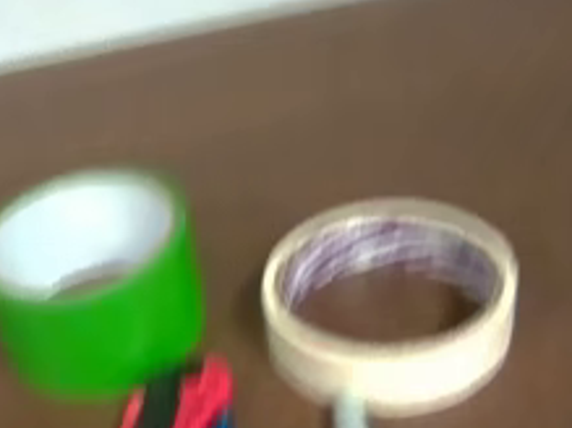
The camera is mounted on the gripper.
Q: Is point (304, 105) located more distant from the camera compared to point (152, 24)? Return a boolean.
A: False
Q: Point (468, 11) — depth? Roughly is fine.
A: Around 57 centimetres.
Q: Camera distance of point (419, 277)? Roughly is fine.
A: Around 37 centimetres.
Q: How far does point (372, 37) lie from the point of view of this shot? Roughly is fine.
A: Around 56 centimetres.
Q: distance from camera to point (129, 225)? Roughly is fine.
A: Around 37 centimetres.
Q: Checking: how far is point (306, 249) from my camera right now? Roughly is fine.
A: Around 36 centimetres.
